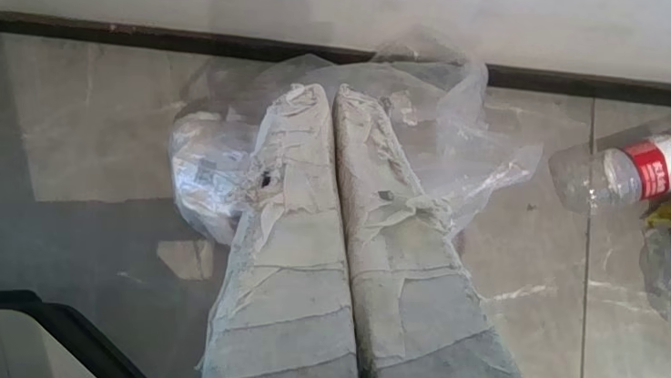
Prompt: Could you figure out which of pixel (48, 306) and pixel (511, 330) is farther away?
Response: Pixel (511, 330)

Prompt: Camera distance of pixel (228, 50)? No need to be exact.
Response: 28 in

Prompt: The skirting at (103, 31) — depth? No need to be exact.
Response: 28 in

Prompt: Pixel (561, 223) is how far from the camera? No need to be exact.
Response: 27 in

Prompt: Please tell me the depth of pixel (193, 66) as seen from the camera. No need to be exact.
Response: 28 in

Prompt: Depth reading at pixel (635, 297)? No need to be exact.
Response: 27 in

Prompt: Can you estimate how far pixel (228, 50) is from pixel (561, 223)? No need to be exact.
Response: 17 in

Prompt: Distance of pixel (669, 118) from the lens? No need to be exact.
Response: 28 in

